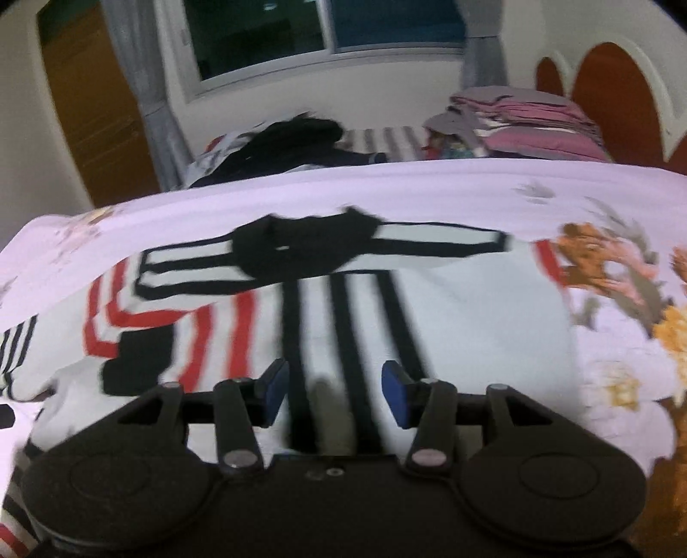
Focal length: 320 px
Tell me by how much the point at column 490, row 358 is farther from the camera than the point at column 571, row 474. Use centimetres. about 12.7 cm
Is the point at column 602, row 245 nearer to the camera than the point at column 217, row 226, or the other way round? the point at column 602, row 245
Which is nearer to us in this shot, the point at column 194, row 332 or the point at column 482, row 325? the point at column 482, row 325
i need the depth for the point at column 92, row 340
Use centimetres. about 24.7 cm
